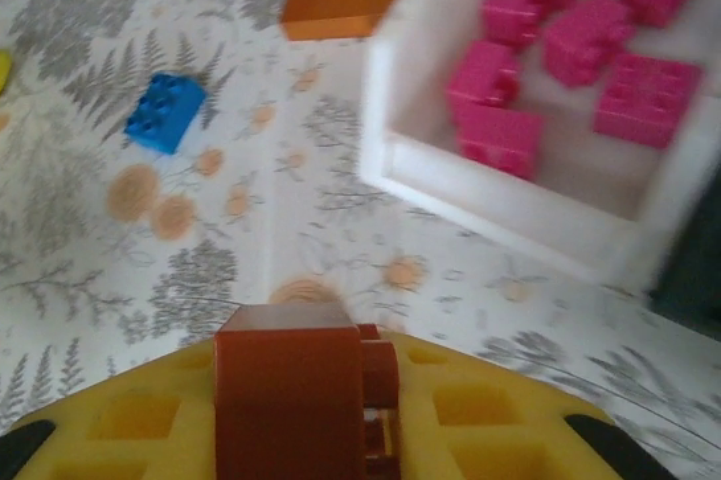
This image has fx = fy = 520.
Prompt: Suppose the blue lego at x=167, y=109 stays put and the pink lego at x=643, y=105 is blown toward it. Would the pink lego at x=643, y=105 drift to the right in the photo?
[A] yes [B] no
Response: [B]

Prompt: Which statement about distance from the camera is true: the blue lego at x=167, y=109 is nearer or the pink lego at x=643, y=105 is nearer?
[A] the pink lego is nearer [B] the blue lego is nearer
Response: [A]

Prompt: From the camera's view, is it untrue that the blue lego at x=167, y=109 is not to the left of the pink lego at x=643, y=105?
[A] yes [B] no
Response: [A]

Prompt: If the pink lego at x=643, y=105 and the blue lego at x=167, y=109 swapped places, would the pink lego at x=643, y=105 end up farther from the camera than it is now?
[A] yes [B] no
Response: [A]

